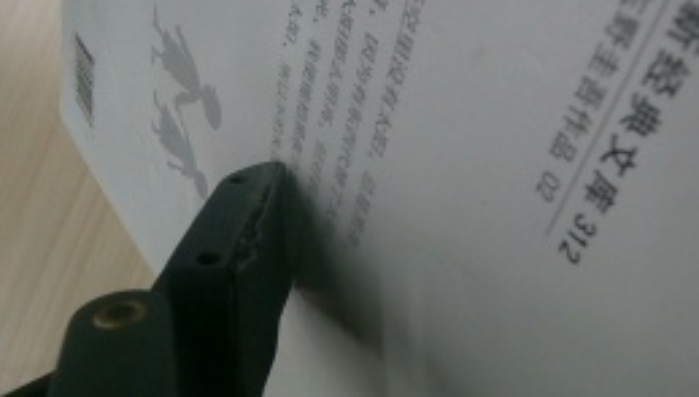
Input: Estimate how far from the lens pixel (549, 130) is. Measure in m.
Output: 0.062
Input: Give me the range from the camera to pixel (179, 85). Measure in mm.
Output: 162
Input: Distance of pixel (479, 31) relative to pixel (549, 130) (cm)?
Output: 1.5
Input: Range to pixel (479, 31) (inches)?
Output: 2.6
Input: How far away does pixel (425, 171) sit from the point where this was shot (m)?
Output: 0.077
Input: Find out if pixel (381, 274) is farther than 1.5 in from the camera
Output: yes
